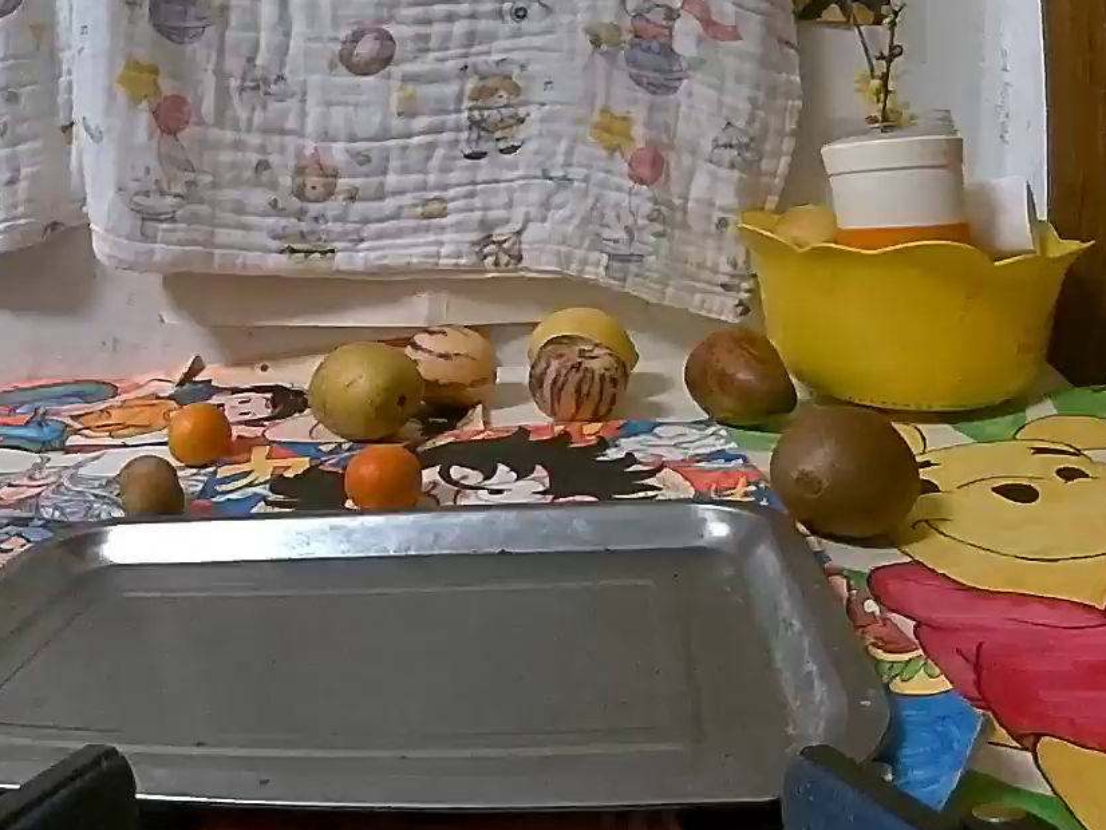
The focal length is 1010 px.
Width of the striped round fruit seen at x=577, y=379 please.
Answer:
That'd be about 5.2 cm.
